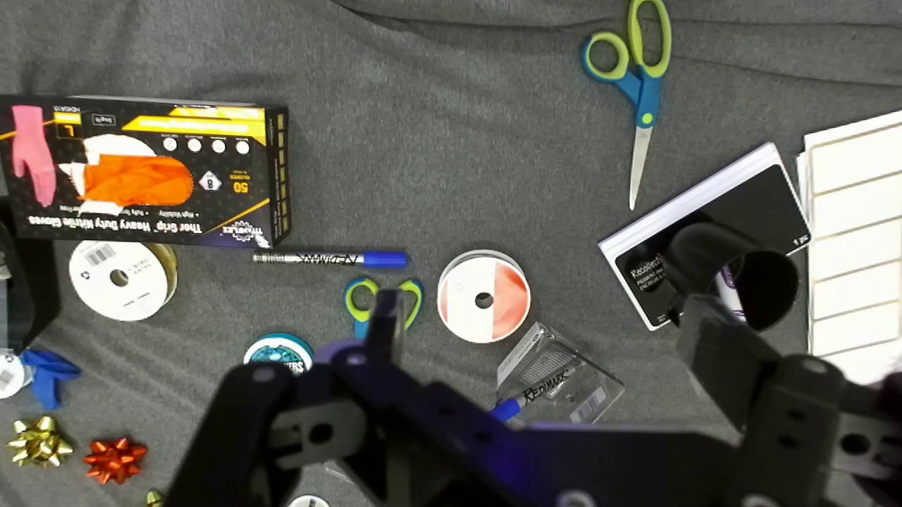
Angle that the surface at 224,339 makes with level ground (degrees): 0 deg
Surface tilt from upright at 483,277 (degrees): 87 deg
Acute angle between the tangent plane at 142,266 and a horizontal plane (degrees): 3 deg
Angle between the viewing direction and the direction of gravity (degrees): 20 deg
